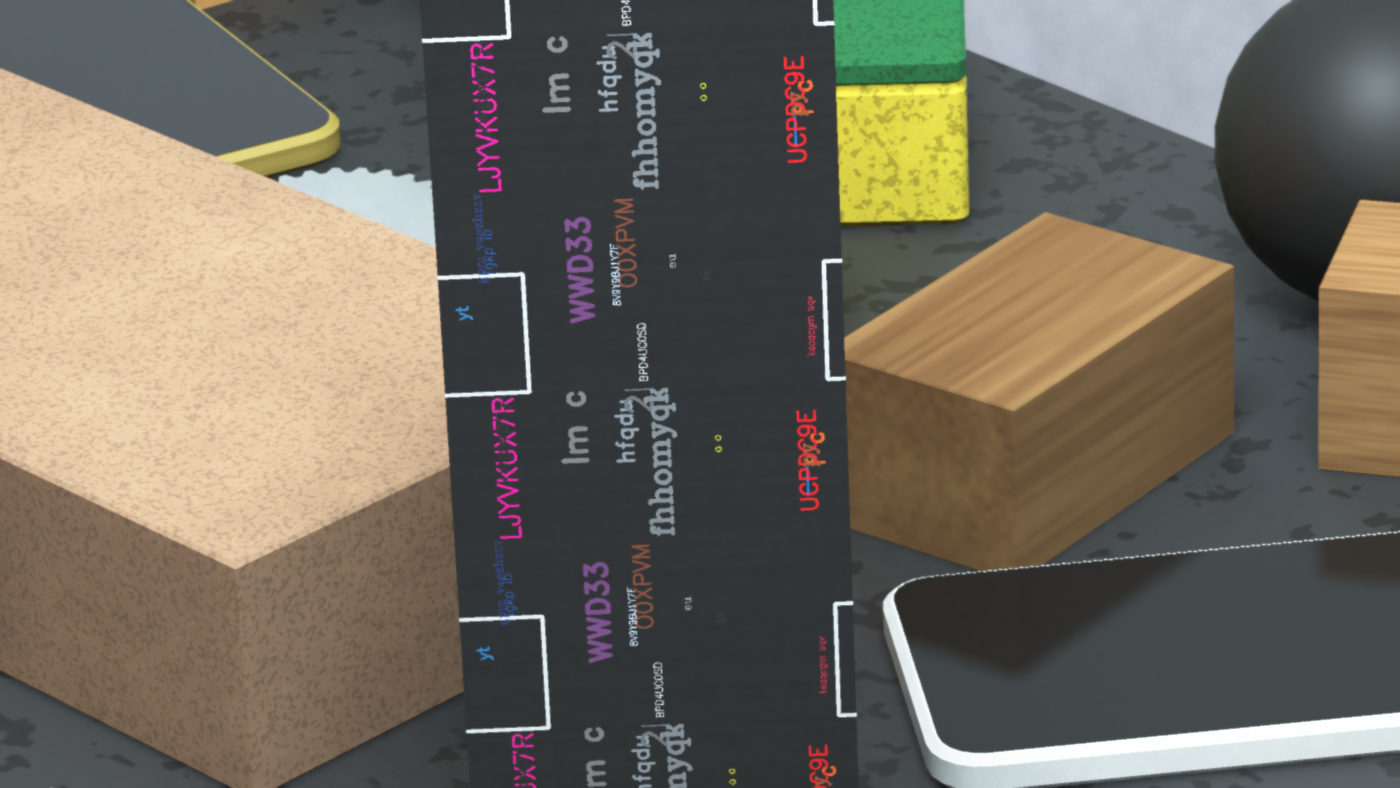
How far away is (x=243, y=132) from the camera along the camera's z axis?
140.7 centimetres

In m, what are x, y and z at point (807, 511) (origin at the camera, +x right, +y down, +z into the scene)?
(0.018, 0.020, 1.064)

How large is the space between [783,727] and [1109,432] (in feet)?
0.577

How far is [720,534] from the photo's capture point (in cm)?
106.6

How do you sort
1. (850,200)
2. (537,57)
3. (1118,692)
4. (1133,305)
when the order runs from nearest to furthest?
1. (537,57)
2. (1118,692)
3. (1133,305)
4. (850,200)

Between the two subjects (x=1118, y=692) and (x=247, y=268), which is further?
(x=247, y=268)

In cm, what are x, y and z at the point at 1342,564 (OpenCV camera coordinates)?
(12.2, 3.2, 121.0)

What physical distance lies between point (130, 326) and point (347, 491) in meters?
0.085

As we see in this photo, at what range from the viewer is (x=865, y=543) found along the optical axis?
124.2 cm

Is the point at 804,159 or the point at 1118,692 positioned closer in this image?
the point at 804,159

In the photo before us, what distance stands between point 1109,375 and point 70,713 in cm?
21.0

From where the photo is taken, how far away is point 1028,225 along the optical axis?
1280mm

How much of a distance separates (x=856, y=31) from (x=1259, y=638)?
0.229m

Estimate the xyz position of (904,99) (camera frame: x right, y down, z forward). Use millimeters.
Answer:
(43, -62, 1355)

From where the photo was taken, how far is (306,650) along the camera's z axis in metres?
1.160

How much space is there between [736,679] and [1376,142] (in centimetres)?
25.9

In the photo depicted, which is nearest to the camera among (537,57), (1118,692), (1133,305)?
(537,57)

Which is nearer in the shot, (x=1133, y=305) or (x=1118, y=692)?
(x=1118, y=692)

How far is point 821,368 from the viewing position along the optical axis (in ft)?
3.451

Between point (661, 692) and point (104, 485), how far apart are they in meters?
0.141

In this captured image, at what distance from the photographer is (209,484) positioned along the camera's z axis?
1169 mm

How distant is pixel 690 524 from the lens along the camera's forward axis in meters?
1.065

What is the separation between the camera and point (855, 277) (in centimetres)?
134.8
